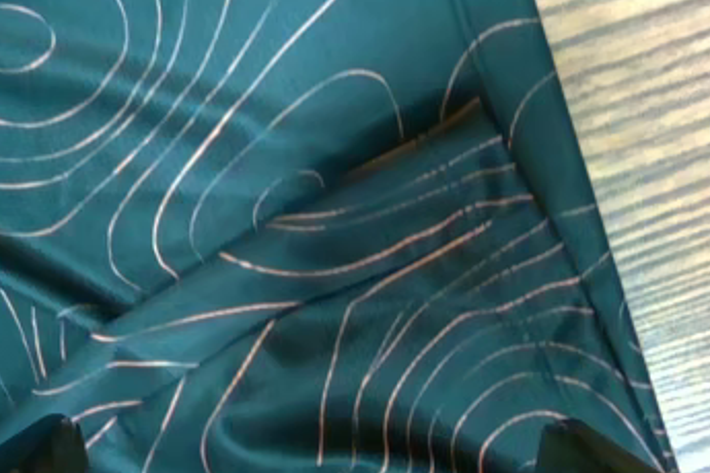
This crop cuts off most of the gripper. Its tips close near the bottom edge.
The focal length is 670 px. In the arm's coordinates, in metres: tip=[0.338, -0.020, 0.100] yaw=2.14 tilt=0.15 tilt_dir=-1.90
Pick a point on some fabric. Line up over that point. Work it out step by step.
Fabric: pixel (120, 163)
Spot straight below the gripper: (345, 215)
Gap right in the image ~ -0.067 m
Gap up in the image ~ 0.013 m
Image right, in the arm's axes = (cos(yaw), sin(yaw)) = (cos(2.14), sin(2.14)) = (-0.539, 0.842)
Image up, in the arm's axes = (-sin(yaw), cos(yaw)) = (-0.842, -0.539)
Move = gap right * image right + gap up * image up = -0.067 * (-0.539, 0.842) + 0.013 * (-0.842, -0.539) = (0.025, -0.063) m
Goal = tip + move = (0.338, -0.020) + (0.025, -0.063) = (0.363, -0.083) m
Distance to move = sqrt(0.025**2 + (-0.063)**2) = 0.068 m
Lined up before moving (within 0.02 m)? 0.068 >= 0.02, so no
